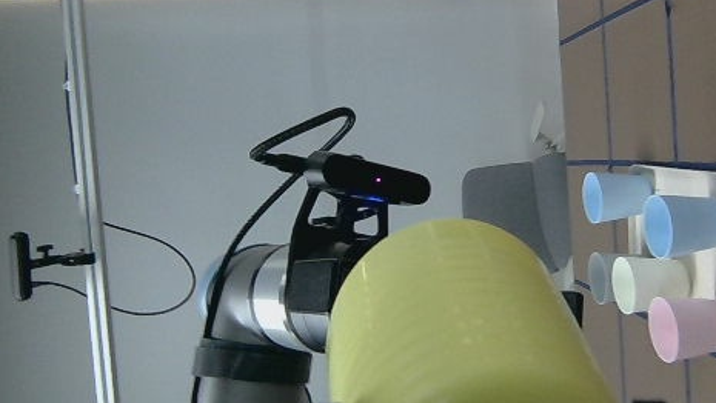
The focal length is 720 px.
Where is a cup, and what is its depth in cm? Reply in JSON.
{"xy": [682, 226], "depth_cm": 81.4}
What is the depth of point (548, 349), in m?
0.140
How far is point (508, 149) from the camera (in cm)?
251.5
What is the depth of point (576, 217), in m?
1.401
